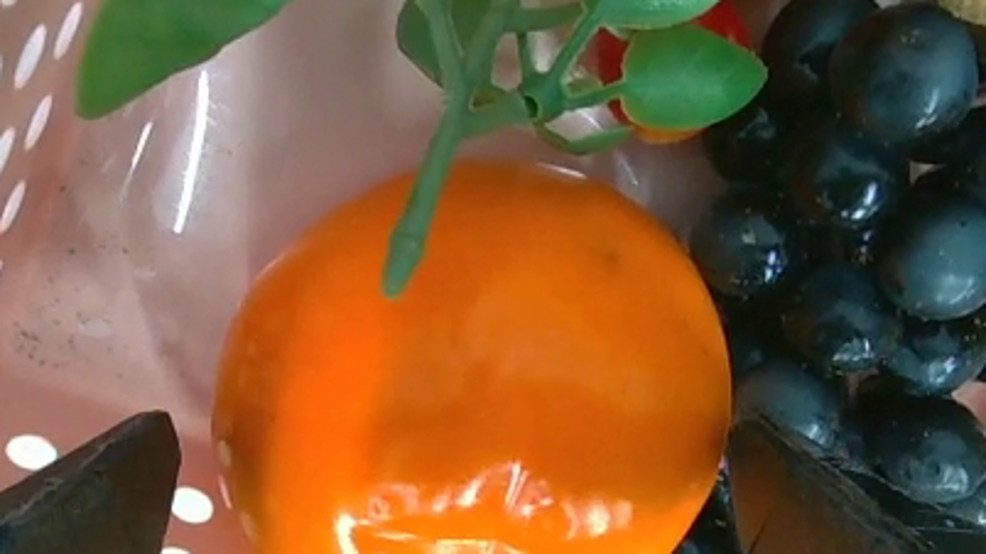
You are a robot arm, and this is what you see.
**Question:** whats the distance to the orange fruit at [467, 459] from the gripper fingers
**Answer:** 18 mm

